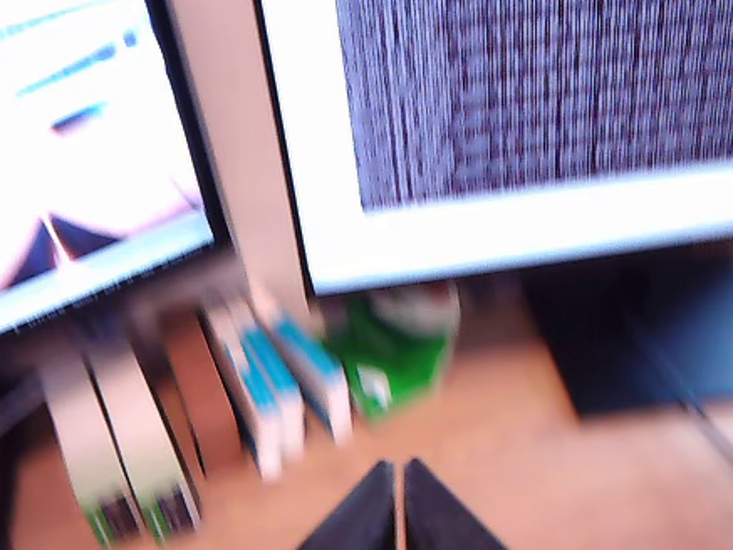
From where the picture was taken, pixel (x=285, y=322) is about 63.6 centimetres away.
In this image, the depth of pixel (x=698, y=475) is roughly 51.7 centimetres.
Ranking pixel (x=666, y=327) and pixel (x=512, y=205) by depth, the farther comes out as pixel (x=666, y=327).
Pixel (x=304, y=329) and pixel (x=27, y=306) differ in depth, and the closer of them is pixel (x=27, y=306).
